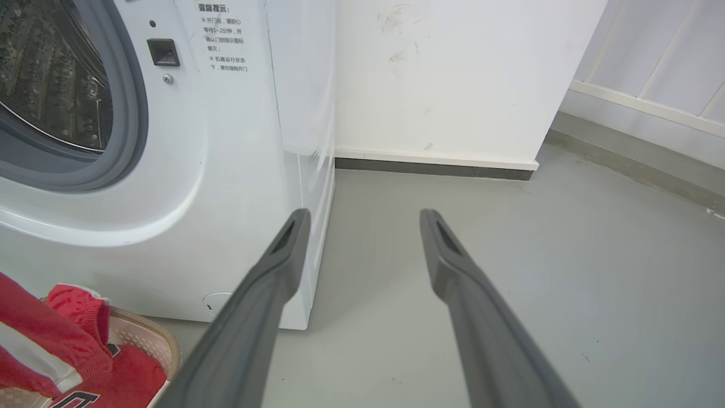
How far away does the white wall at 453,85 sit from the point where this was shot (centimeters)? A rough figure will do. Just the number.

80

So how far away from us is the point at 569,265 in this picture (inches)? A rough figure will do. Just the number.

27

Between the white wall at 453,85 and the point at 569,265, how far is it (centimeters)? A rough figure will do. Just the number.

57

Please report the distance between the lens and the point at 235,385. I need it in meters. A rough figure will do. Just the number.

0.06

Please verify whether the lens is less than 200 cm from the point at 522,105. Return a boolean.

true

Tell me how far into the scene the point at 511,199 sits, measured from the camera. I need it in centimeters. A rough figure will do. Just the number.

89

